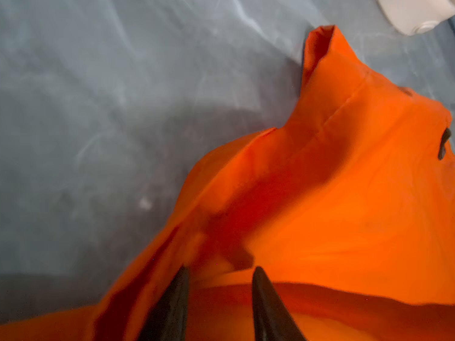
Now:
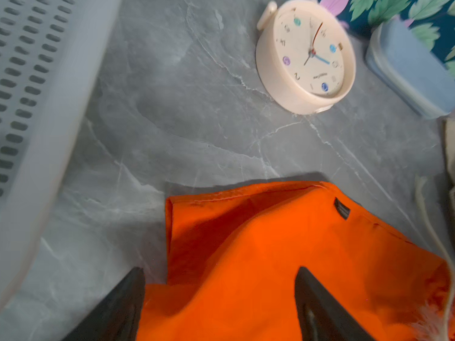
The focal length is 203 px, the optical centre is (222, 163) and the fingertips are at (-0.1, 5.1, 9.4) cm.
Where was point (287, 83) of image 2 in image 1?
out of view
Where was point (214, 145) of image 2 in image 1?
[322, 14]
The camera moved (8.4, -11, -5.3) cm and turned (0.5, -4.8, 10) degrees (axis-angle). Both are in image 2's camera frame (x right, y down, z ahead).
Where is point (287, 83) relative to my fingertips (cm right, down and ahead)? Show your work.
Match in image 1: out of view, so can't triangulate
Depth by eye ≈ 22.3 cm
Right of the camera ≈ 7.2 cm
Down from the camera ≈ -8.2 cm
Offset = (right, down, depth) − fingertips = (7.2, -8.2, 22.3) − (-0.1, 5.1, 9.4) = (7.3, -13.3, 12.9) cm
Between the fingers? no
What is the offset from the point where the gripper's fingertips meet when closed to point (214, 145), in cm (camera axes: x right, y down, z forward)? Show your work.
Match in image 1: (322, 14)
Lens distortion: small
Without the rotation = (322, 14) rotated by (-0.5, 4.8, -10) degrees = (314, -6)
Disparity in y = -6 − 145 = -151 px
Pixels from centre = -6 − 163 = -169 px
Depth = (focal length × move down − pixels from centre × move ahead) / disparity = (203 × (-11) − (-169) × (-5.3)) / (-151) = (-2233 − 895.7) / (-151) = -3128.7 / (-151) = 20.7 cm
Right of the camera = (x − centre x) × depth / focal length = (214 − 222) × 20.7 / 203 = -0.8 cm
Down from the camera = (y − centre y) × depth / focal length = (145 − 163) × 20.7 / 203 = -1.8 cm
Offset = (right, down, depth) − fingertips = (-0.8, -1.8, 20.7) − (-0.1, 5.1, 9.4) = (-0.7, -6.9, 11.3) cm
Between the fingers? no
